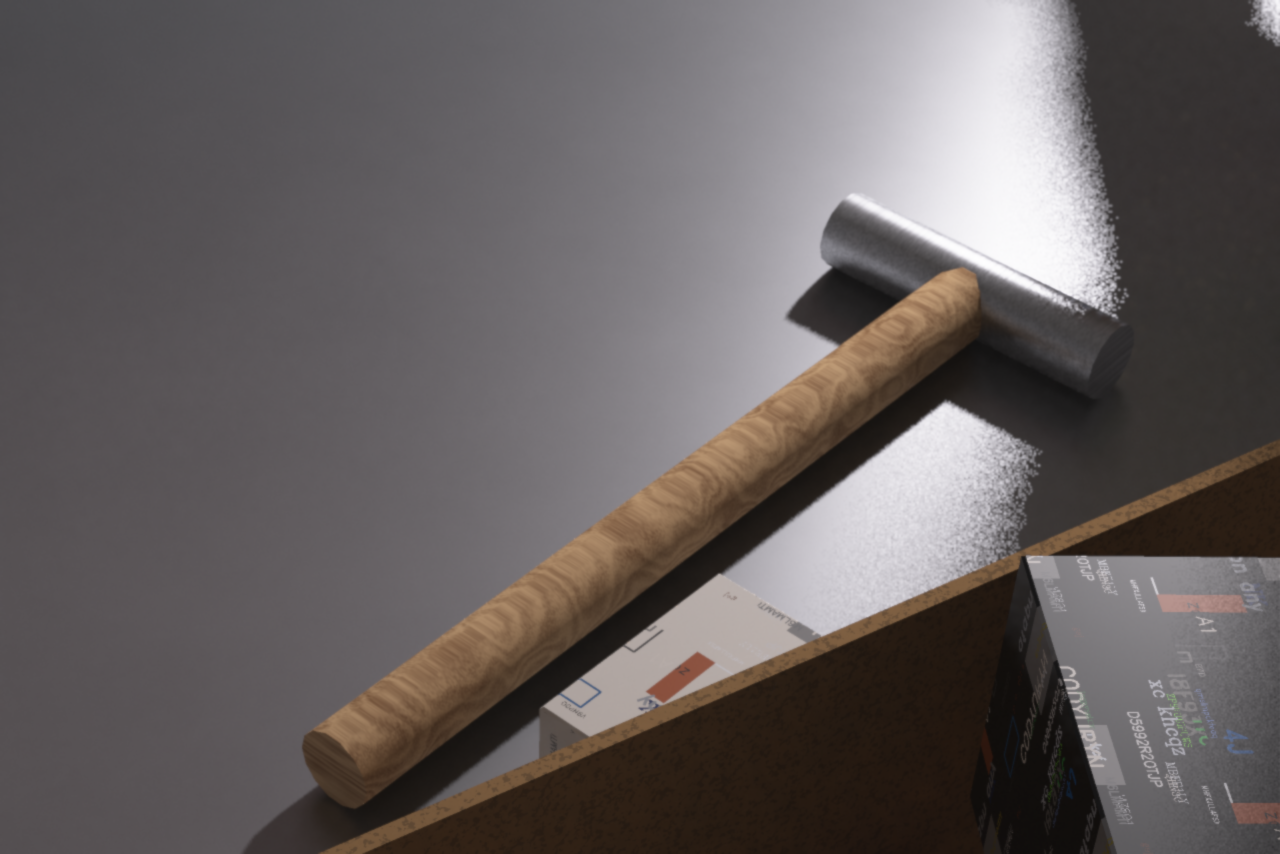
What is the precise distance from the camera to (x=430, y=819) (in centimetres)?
63.0

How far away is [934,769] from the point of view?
2.395 ft

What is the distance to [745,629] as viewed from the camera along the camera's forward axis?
2.644 ft

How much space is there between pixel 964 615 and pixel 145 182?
17.18 inches

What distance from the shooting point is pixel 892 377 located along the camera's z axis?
0.923 metres

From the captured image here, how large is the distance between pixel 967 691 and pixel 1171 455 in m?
0.234

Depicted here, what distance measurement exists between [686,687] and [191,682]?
149 mm

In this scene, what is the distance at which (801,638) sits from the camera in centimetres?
80.4

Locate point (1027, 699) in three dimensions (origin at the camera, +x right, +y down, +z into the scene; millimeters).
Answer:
(87, 61, 646)

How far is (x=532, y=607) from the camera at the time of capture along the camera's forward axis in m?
0.824

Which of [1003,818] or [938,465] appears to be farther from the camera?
[938,465]

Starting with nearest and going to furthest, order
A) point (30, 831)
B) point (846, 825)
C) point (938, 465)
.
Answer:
point (846, 825)
point (30, 831)
point (938, 465)

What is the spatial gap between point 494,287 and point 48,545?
0.189 metres

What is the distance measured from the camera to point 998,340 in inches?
37.53

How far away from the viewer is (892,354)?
36.42 inches

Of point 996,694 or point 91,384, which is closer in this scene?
point 996,694

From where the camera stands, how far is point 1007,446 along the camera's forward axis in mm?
928

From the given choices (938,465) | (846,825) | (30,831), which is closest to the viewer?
(846,825)

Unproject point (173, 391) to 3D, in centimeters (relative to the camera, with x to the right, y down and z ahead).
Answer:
(-15.1, -1.2, 93.6)

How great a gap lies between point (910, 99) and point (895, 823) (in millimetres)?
419

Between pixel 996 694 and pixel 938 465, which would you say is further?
pixel 938 465

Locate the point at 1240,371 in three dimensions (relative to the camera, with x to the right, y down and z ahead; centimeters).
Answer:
(20.0, -1.8, 96.2)

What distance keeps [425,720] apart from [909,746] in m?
0.147
